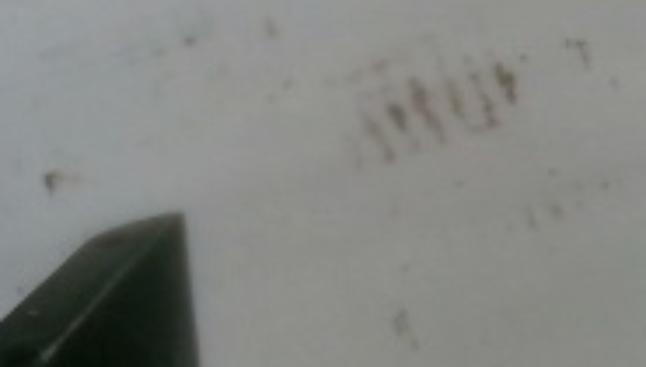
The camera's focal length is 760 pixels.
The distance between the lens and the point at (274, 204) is 30 centimeters.
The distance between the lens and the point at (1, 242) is 30 centimeters.
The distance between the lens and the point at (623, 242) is 29 centimeters.
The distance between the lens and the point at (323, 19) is 31 centimeters.
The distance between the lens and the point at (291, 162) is 30 centimeters.
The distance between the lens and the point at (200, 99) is 31 centimeters.
